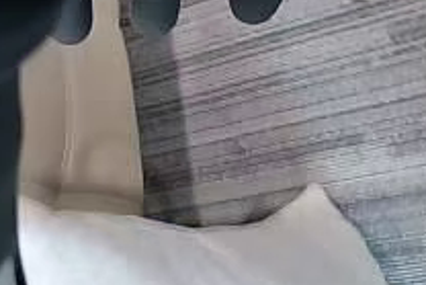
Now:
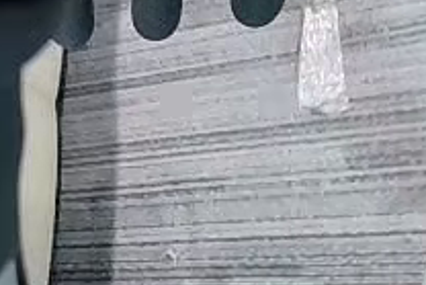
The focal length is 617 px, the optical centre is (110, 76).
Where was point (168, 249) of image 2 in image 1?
[240, 142]
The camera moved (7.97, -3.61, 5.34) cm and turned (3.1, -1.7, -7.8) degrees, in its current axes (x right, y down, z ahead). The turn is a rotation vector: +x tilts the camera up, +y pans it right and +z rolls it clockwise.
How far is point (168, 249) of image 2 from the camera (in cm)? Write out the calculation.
In image 1: (240, 142)
Lens distortion: small
Corrected for the turn = (240, 142) rotated by (-3.1, 1.7, 7.8) degrees = (248, 195)
Disparity in x = 248 - 168 = 80 px
Pixels from centre = 248 - 110 = 138 px
Depth = (focal length * move right - pixels from centre * move ahead) / disparity = (617 * 7.97 - 138 * 5.34) / 80 = (4917.49 - 736.92) / 80 = 4180.57 / 80 = 52.3 cm
